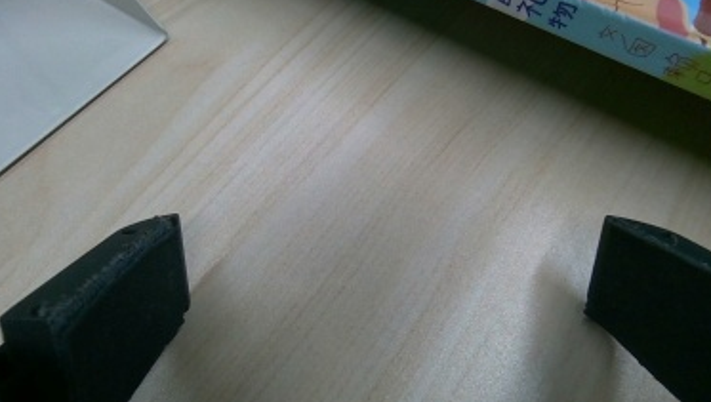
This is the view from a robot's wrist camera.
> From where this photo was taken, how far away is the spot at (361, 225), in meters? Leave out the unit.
0.106
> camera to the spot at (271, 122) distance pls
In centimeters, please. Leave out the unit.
12.0
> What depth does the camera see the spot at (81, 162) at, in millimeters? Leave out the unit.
113
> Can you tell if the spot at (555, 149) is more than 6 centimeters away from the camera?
yes
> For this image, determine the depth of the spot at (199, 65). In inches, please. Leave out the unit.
5.1
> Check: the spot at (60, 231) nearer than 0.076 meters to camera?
no
